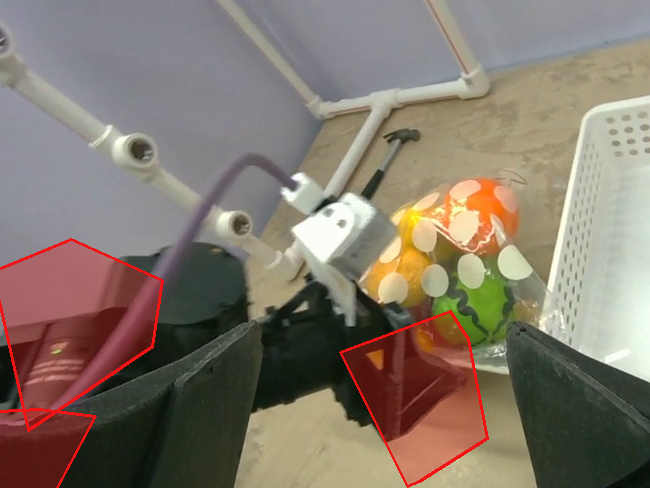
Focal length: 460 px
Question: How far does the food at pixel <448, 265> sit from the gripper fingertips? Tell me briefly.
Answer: The straight-line distance between the gripper tips and the food at pixel <448, 265> is 26.9 cm.

